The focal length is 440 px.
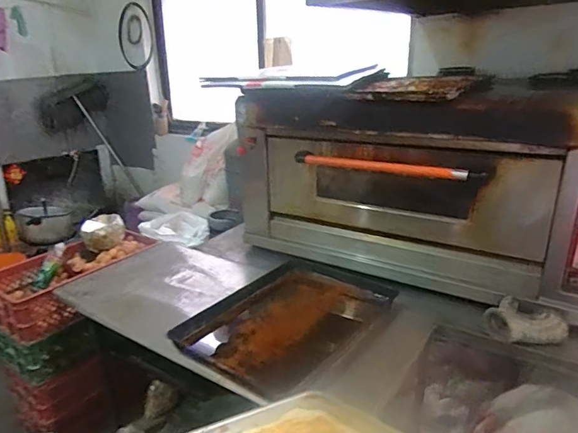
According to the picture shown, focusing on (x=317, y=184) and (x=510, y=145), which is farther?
(x=317, y=184)

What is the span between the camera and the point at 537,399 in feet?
4.90

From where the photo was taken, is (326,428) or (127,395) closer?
(326,428)

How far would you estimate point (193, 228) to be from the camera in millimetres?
2131

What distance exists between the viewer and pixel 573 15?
189.8 centimetres

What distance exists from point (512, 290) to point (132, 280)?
1.23 m

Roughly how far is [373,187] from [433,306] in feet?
1.48

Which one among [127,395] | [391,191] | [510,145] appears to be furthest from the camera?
[127,395]

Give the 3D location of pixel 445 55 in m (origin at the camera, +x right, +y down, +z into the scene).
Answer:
(0.720, -0.748, 2.130)

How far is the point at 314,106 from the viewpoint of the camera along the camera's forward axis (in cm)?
149.3

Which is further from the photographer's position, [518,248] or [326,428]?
[518,248]

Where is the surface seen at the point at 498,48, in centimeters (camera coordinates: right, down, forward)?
(92.2, -74.6, 205.6)

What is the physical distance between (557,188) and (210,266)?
112.9cm

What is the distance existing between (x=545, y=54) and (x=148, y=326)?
196.7 centimetres

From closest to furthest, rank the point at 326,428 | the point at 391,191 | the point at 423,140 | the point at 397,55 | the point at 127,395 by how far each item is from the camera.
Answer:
the point at 326,428 < the point at 423,140 < the point at 391,191 < the point at 127,395 < the point at 397,55

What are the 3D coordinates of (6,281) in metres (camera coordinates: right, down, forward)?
(-1.081, 0.248, 1.616)

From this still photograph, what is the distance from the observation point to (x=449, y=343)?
173.0 centimetres

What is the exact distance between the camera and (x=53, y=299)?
1532 mm

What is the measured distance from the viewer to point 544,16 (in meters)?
1.93

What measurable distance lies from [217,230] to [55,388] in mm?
956

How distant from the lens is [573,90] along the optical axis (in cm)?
138.0

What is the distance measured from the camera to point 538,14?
1.94m

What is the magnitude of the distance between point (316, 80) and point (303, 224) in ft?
2.01
